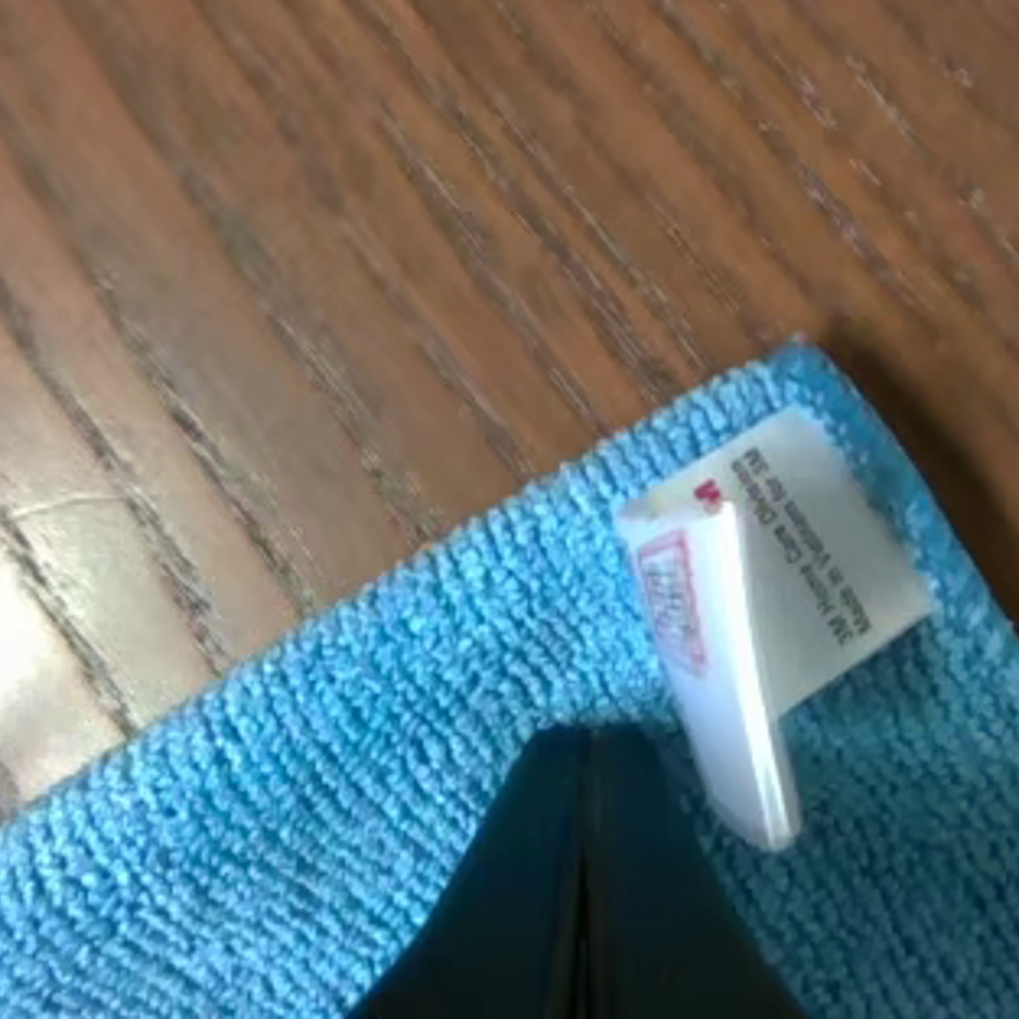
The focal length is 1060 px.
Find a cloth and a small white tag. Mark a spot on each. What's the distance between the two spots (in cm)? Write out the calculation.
Cloth: pixel (209, 887), depth ≈ 9.2 cm
Small white tag: pixel (779, 581), depth ≈ 8.9 cm
Difference in the image plane ≈ 5.6 cm
Depth difference = 9.2 - 8.9 = 0.3 cm
Total distance = √(difference in the image plane² + depth difference²) = √(5.6² + 0.3²) = 5.6 cm
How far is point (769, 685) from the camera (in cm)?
8.9
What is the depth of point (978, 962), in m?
0.092
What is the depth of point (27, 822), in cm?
9.3
